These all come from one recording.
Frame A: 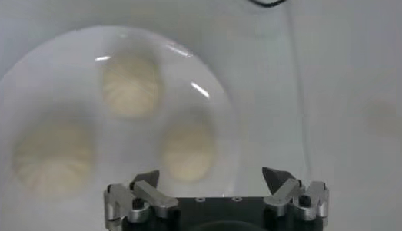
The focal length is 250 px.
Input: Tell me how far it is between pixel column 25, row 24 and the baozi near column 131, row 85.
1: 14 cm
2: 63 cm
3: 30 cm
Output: 1
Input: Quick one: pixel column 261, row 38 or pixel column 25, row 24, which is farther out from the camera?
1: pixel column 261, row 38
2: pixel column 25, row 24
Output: 1
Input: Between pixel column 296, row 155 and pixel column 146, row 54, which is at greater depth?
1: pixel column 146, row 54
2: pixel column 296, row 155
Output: 2
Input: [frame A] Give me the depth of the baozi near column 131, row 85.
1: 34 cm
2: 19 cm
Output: 1
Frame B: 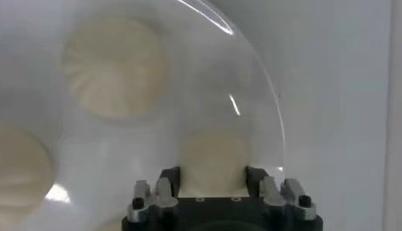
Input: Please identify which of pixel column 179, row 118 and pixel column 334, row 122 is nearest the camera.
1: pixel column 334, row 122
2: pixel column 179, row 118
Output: 2
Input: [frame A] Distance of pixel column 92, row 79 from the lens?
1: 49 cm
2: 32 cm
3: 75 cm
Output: 2
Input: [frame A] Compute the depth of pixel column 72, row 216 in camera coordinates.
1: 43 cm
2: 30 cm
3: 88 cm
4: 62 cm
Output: 2
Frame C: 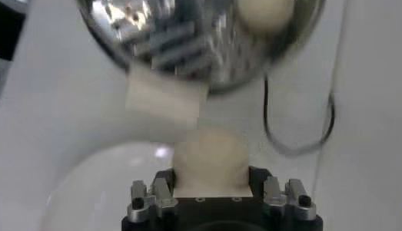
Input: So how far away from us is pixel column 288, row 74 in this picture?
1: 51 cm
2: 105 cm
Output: 1
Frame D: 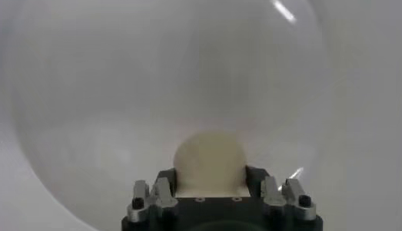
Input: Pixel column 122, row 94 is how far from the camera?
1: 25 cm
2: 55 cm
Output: 1
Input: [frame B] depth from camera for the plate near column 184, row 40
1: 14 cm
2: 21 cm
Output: 2
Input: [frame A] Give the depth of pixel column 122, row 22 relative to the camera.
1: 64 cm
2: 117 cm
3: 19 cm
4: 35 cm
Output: 4
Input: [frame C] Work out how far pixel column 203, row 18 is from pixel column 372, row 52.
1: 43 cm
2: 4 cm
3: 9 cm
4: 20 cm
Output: 1
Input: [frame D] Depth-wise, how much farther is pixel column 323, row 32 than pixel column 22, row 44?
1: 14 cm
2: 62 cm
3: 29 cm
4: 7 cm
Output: 4
